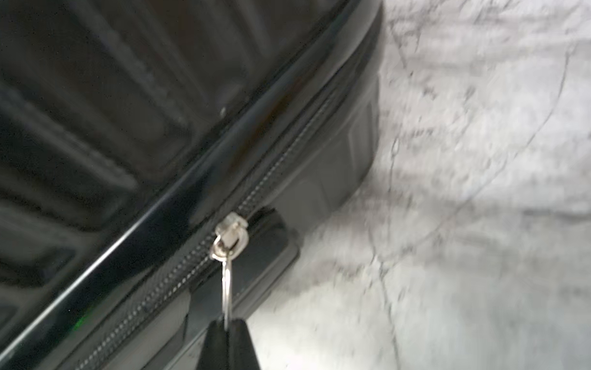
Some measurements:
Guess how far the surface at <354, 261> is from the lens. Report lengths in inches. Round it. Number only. 8
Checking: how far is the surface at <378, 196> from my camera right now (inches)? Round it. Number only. 8
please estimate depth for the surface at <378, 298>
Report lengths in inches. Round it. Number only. 7
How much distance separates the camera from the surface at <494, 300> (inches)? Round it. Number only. 7
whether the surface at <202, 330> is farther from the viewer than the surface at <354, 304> No.
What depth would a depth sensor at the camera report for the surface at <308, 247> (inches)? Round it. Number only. 8
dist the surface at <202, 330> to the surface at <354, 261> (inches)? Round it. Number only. 4
